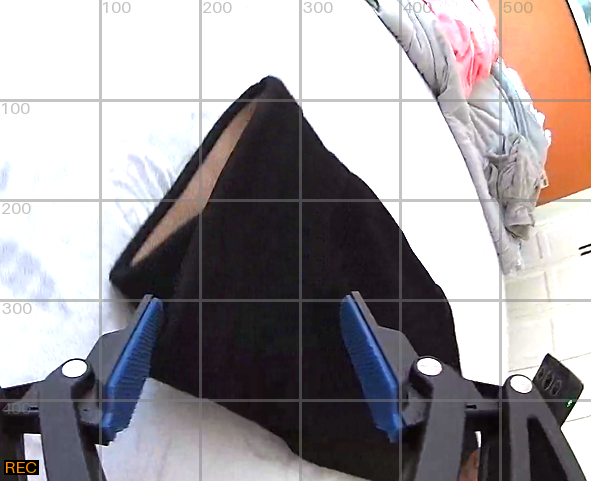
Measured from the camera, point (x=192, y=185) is 17.3 cm away.
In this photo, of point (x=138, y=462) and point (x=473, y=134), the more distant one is point (x=473, y=134).
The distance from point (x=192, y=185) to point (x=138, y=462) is 14.7 cm.
